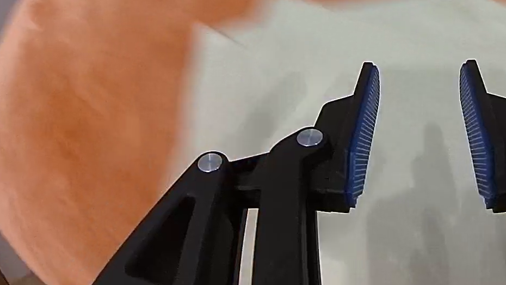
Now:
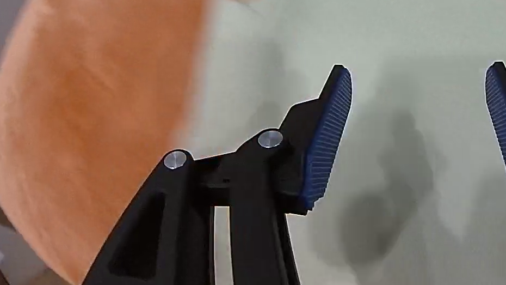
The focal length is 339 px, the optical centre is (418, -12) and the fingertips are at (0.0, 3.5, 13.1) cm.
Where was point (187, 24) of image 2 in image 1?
[174, 52]
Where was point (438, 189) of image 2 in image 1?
[421, 204]
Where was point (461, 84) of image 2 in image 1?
[441, 114]
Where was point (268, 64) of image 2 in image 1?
[255, 98]
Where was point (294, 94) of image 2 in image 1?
[281, 126]
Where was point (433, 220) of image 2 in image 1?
[417, 233]
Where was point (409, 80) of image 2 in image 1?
[390, 111]
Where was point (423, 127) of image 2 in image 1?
[404, 152]
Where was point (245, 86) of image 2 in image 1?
[233, 120]
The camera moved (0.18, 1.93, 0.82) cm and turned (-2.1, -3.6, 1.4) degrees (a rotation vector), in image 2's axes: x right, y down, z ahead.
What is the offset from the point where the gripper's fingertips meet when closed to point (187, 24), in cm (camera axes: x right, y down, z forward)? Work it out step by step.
Same point in image 1: (174, 52)
Lens distortion: too large to triangulate
Depth ≈ 21.8 cm
Right of the camera ≈ -18.1 cm
Down from the camera ≈ 2.8 cm
From the fingertips = (right, down, depth) - fingertips = (-18.1, 2.8, 21.8) - (0.0, 3.5, 13.1) = (-18.1, -0.7, 8.7) cm
Would closing now pinch that exact spot? no
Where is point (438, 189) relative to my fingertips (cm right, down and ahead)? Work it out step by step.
Same point in image 1: (421, 204)
Lens distortion: too large to triangulate
Depth ≈ 15.8 cm
Right of the camera ≈ 1.1 cm
Down from the camera ≈ 10.7 cm
From the fingertips = (right, down, depth) - fingertips = (1.1, 10.7, 15.8) - (0.0, 3.5, 13.1) = (1.1, 7.2, 2.7) cm
Would closing now pinch that exact spot? no
